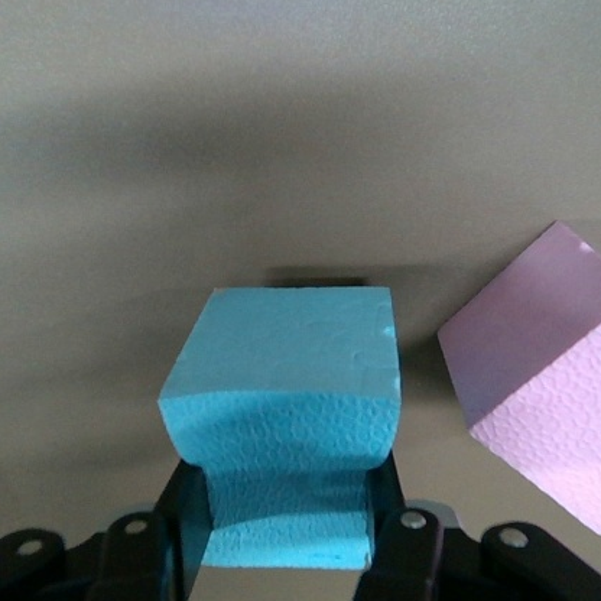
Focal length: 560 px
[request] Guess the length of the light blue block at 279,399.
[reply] 77 millimeters
